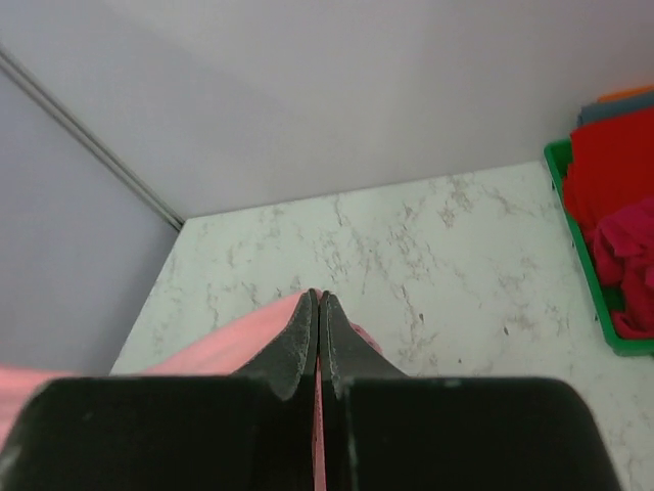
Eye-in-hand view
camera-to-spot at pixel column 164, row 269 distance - 103.9 cm
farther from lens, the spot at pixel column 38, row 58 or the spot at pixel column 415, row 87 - the spot at pixel column 38, row 58
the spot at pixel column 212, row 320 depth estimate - 85.1 cm
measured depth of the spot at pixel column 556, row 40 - 56.6 cm
